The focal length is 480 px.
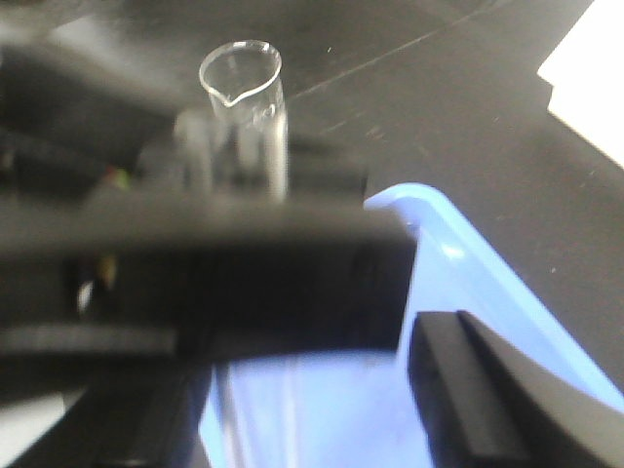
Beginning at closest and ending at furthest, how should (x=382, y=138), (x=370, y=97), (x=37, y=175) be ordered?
(x=37, y=175), (x=382, y=138), (x=370, y=97)

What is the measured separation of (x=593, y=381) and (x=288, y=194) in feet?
1.019

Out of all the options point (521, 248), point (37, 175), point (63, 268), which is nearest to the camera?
point (63, 268)

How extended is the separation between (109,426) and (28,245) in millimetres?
33

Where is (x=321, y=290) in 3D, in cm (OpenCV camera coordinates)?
(0.2, 1.2, 8.5)

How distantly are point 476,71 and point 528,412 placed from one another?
1.852ft

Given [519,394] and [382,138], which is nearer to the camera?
[519,394]

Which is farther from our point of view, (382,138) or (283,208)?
(382,138)

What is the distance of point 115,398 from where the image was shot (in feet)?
0.285

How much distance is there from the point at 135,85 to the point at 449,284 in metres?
0.340

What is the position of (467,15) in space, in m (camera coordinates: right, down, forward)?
(0.204, -0.271, 0.642)

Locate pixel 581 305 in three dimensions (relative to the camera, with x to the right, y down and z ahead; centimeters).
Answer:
(21.6, 6.9, 39.2)

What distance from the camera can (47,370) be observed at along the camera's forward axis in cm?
7.7

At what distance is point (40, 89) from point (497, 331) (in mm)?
340

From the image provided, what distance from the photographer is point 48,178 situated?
0.125 meters

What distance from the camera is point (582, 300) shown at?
1.296 feet

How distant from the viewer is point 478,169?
489mm

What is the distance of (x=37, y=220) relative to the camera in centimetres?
7.1

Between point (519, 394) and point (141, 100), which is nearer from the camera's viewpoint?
point (519, 394)

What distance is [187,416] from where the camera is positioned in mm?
91

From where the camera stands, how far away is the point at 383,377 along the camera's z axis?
1.238 feet

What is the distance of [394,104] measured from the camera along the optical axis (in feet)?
1.820

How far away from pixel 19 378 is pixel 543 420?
0.260 ft
